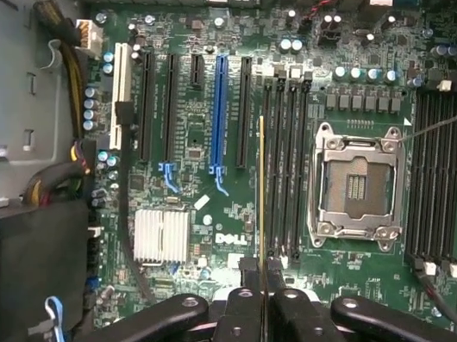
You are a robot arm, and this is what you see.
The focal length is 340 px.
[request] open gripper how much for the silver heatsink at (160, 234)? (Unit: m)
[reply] 0.05 metres
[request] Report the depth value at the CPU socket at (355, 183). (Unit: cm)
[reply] 28 centimetres
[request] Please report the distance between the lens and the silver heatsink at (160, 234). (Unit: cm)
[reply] 28 centimetres
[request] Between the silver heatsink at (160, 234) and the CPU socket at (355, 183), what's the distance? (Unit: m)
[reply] 0.16 metres
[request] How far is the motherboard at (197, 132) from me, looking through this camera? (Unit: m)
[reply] 0.28 metres
